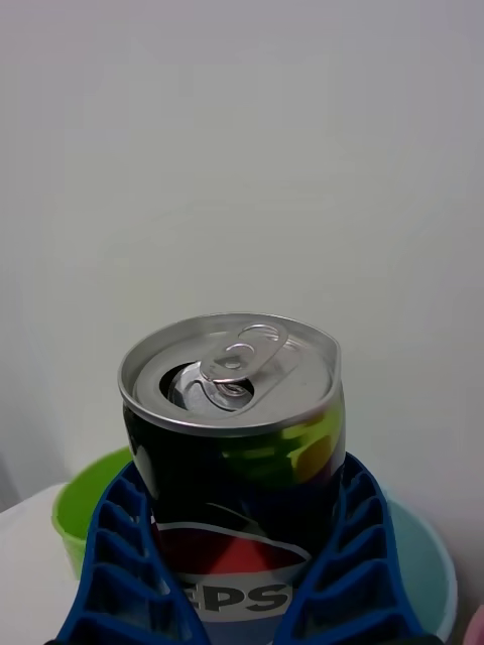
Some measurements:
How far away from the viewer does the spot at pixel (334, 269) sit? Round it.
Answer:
The spot at pixel (334, 269) sits about 30 cm away.
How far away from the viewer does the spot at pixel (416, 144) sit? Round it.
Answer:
The spot at pixel (416, 144) sits about 24 cm away.
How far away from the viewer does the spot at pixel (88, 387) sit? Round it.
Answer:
The spot at pixel (88, 387) sits about 65 cm away.
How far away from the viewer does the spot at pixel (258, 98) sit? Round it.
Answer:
The spot at pixel (258, 98) sits about 30 cm away.
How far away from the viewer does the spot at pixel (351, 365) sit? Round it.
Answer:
The spot at pixel (351, 365) sits about 31 cm away.
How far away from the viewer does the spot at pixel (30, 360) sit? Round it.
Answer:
The spot at pixel (30, 360) sits about 80 cm away.
